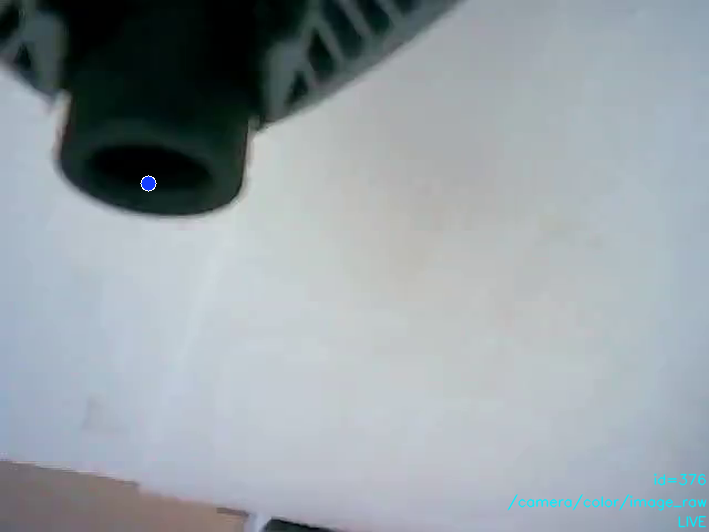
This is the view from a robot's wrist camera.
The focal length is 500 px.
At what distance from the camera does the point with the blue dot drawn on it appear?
about 94 millimeters
